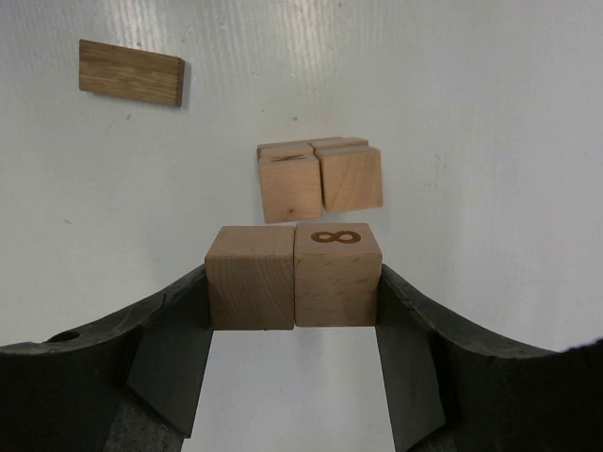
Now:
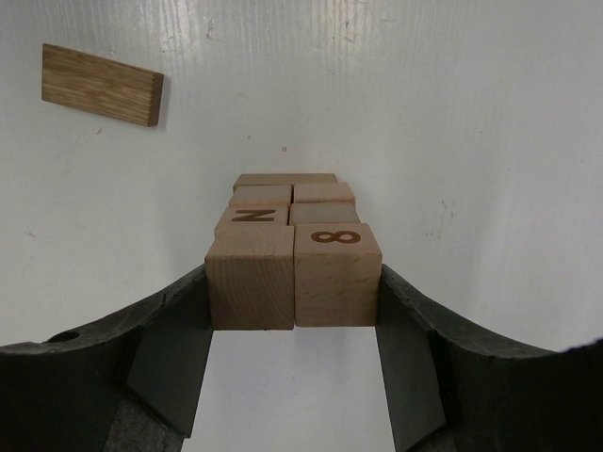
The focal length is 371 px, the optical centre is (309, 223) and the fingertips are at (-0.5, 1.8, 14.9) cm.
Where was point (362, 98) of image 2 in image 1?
[357, 68]
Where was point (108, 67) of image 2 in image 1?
[138, 55]
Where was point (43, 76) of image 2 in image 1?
[81, 68]
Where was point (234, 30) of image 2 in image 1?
[244, 17]
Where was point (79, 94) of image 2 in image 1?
[113, 82]
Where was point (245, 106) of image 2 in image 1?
[258, 83]
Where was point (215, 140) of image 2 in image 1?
[233, 116]
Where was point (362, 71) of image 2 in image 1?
[355, 44]
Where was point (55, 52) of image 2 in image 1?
[90, 46]
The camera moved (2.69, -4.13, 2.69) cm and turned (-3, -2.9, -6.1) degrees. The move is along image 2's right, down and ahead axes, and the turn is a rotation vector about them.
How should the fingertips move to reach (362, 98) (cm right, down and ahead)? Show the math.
In image 1: (357, 68)
Lens distortion: small
Corrected for the turn = (357, 68) rotated by (3, 2.9, 6.1) degrees = (395, 50)
Parallax in y = 50 - 98 = -48 px
Pixels from centre = 50 - 223 = -173 px
Depth = (focal length * move down - pixels from centre * move ahead) / parallax = (371 * (-4.13) - (-173) * 2.69) / (-48) = (-1532.23 - (-465.37)) / (-48) = -1066.86 / (-48) = 22.2 cm
Right of the camera = (x - centre x) * depth / focal length = (362 - 309) * 22.2 / 371 = 3.2 cm
Down from the camera = (y - centre y) * depth / focal length = (98 - 223) * 22.2 / 371 = -7.5 cm
Offset = (right, down, depth) - fingertips = (3.2, -7.5, 22.2) - (-0.5, 1.8, 14.9) = (3.7, -9.3, 7.3) cm
Between the fingers? no
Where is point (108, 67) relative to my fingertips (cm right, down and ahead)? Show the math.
In image 1: (138, 55)
Lens distortion: small
Corrected for the turn = (138, 55) rotated by (3, 2.9, 6.1) degrees = (176, 18)
Parallax in x = 176 - 108 = 68 px
Pixels from centre = 176 - 309 = -133 px
Depth = (focal length * move right - pixels from centre * move ahead) / parallax = (371 * 2.69 - (-133) * 2.69) / 68 = (997.99 - (-357.77)) / 68 = 1355.76 / 68 = 19.9 cm
Right of the camera ~ -10.8 cm
Down from the camera ~ -8.6 cm
Offset = (right, down, depth) - fingertips = (-10.8, -8.6, 19.9) - (-0.5, 1.8, 14.9) = (-10.3, -10.4, 5.0) cm
Between the fingers? no
